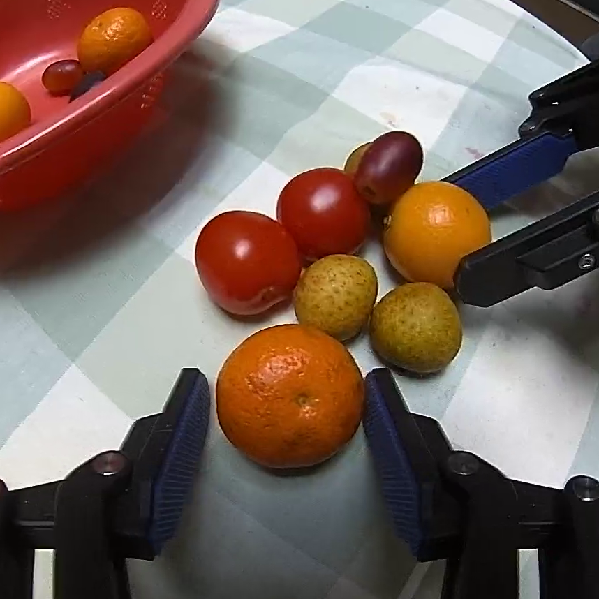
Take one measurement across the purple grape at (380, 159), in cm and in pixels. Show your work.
Actual span ≈ 1.9 cm
Opposite edges: (364, 145), (410, 187)
Span in the image = √((410 − 364)² + (187 − 145)²) = 62 px
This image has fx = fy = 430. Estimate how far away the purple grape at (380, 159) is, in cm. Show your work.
Depth = focal length × actual span / span in the image = 430 × 1.9 / 62 = 13.2 cm
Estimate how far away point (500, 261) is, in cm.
11.0
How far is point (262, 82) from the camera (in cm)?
19.5
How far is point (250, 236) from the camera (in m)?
0.122
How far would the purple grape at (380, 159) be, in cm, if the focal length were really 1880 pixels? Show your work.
Depth = focal length × actual span / span in the image = 1880 × 1.9 / 62 = 57.6 cm
